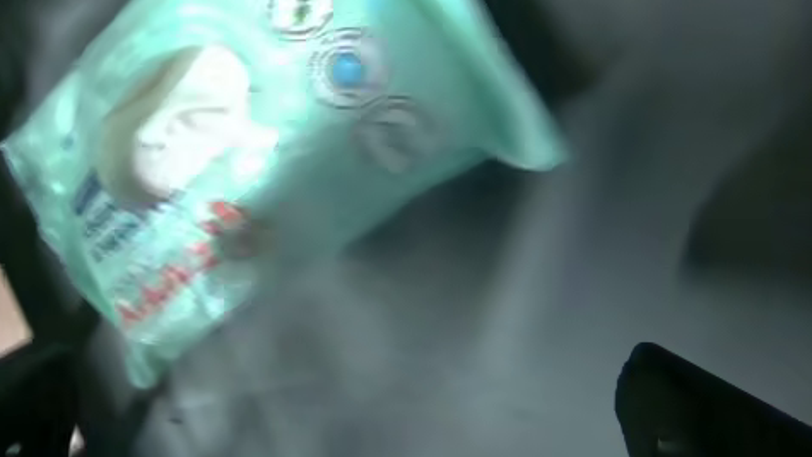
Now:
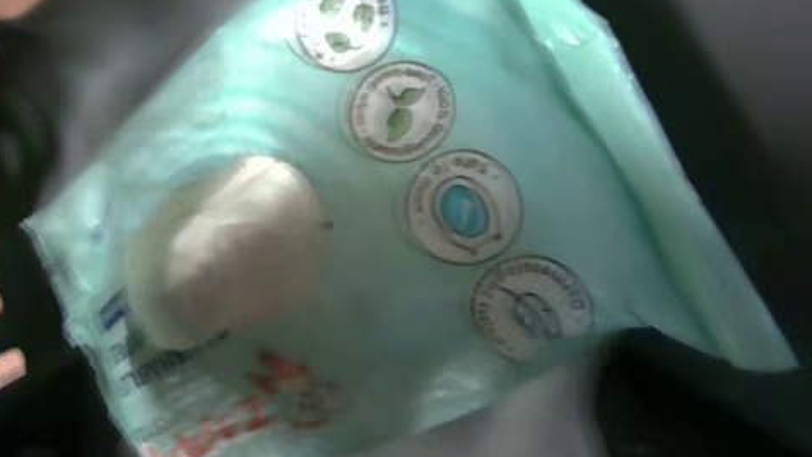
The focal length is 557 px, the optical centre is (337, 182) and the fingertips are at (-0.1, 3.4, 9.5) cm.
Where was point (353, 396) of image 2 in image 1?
[282, 225]
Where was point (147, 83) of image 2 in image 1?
[105, 17]
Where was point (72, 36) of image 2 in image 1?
out of view
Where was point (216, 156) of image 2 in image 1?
[168, 51]
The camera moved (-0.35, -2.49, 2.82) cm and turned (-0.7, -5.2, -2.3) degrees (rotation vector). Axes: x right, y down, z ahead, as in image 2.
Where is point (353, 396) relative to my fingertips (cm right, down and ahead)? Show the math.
In image 1: (282, 225)
Lens distortion: small
With the camera's turn undone = (282, 225) rotated by (0.7, 5.2, 2.3) degrees = (331, 217)
Shift in y = 217 - 396 = -179 px
Pixels from centre = 217 - 182 = 35 px
Depth = (focal length * move down - pixels from centre * move ahead) / shift = (557 * (-2.49) - 35 * 2.82) / (-179) = (-1386.93 - 98.7) / (-179) = -1485.63 / (-179) = 8.3 cm
Right of the camera = (x - centre x) * depth / focal length = (353 - 337) * 8.3 / 557 = 0.2 cm
Down from the camera = (y - centre y) * depth / focal length = (396 - 182) * 8.3 / 557 = 3.2 cm
Offset = (right, down, depth) - fingertips = (0.2, 3.2, 8.3) - (-0.1, 3.4, 9.5) = (0.3, -0.2, -1.2) cm
Is that point where the fingertips would close? yes
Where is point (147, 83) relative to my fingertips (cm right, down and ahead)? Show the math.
In image 1: (105, 17)
Lens distortion: small
With the camera's turn undone = (105, 17) rotated by (0.7, 5.2, 2.3) degrees = (168, 7)
Shift in y = 7 - 83 = -76 px
Pixels from centre = 7 - 182 = -175 px
Depth = (focal length * move down - pixels from centre * move ahead) / shift = (557 * (-2.49) - (-175) * 2.82) / (-76) = (-1386.93 - (-493.5)) / (-76) = -893.43 / (-76) = 11.8 cm
Right of the camera = (x - centre x) * depth / focal length = (147 - 337) * 11.8 / 557 = -4.0 cm
Down from the camera = (y - centre y) * depth / focal length = (83 - 182) * 11.8 / 557 = -2.1 cm
Offset = (right, down, depth) - fingertips = (-4.0, -2.1, 11.8) - (-0.1, 3.4, 9.5) = (-3.9, -5.5, 2.3) cm
Is that point where the fingertips would close? no
